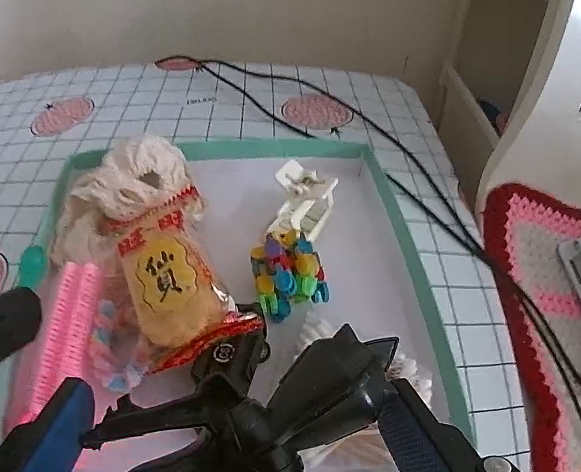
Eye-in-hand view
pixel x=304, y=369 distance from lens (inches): 4.0
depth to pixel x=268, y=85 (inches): 16.3
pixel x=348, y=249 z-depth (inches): 10.6
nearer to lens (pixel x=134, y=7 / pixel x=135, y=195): pixel x=135, y=195
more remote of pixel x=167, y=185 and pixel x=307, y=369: pixel x=167, y=185
